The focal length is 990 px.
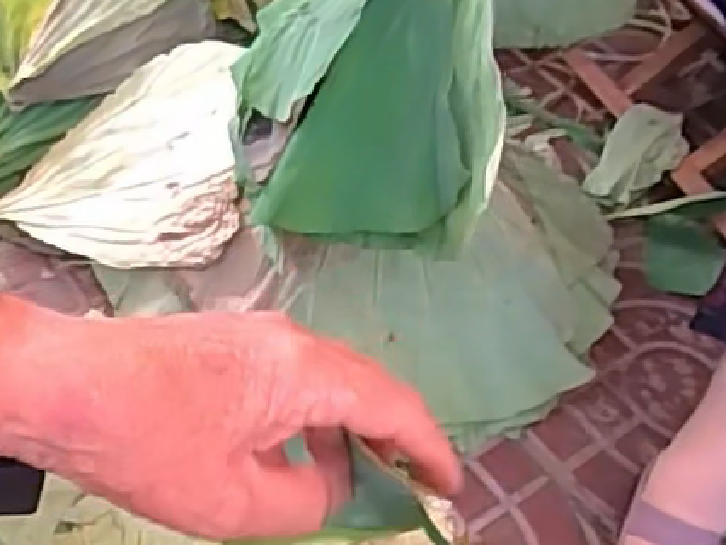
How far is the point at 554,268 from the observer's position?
2.950 ft

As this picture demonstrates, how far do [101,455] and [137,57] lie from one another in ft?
2.542

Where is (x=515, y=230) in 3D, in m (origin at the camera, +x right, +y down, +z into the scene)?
(0.134, -0.037, 0.894)

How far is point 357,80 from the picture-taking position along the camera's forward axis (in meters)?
0.704

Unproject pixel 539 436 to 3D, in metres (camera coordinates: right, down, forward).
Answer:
(0.151, 0.142, 0.878)

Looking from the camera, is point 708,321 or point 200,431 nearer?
point 200,431

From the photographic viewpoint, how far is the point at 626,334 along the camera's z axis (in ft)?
3.157

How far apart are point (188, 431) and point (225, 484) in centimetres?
1.9

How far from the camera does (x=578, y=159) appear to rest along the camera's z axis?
1107 millimetres

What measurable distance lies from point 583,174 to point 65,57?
0.564 metres

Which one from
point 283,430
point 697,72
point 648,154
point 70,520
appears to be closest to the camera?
point 283,430

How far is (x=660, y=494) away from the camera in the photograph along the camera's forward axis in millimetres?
767

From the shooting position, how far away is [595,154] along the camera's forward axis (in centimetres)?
111.0

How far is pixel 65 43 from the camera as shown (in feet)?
3.166

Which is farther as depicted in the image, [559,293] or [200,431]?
[559,293]

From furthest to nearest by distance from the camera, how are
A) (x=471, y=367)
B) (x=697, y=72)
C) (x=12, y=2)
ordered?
(x=697, y=72) → (x=12, y=2) → (x=471, y=367)

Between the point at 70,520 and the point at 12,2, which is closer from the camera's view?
the point at 70,520

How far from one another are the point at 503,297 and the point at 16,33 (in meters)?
0.548

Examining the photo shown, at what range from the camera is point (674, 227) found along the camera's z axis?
1.042m

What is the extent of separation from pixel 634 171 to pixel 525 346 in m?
0.313

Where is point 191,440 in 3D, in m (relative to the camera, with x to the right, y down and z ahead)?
(-0.049, 0.048, 0.280)

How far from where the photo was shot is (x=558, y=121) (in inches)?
44.72

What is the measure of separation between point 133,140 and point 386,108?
338 mm
